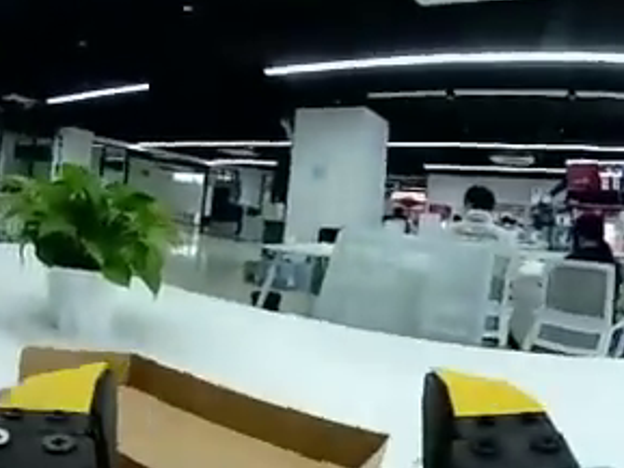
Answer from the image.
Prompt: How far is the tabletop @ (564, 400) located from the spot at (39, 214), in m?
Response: 0.977

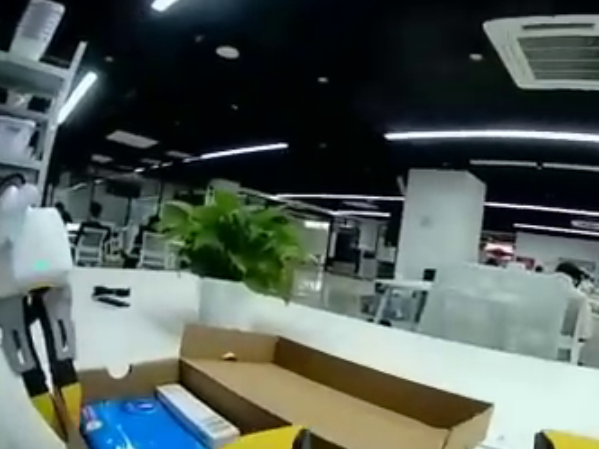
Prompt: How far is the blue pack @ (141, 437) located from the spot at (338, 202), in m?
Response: 4.978

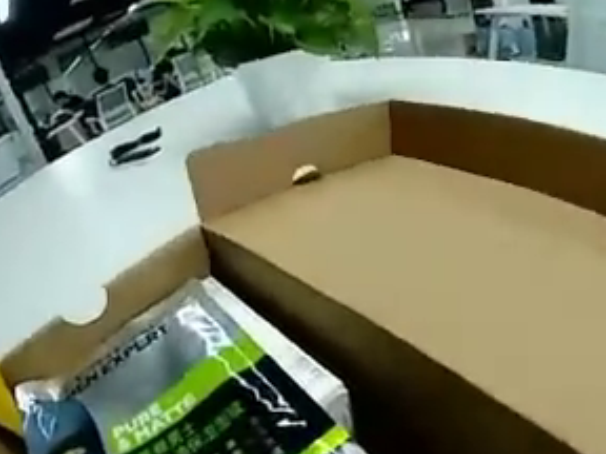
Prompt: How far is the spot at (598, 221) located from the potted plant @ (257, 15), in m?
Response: 0.530

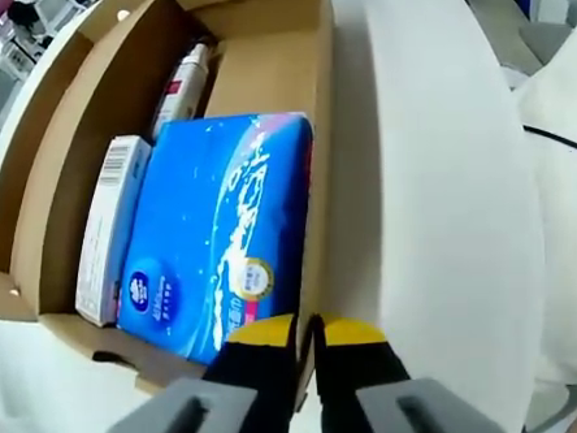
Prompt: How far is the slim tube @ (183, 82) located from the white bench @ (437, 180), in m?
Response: 0.214

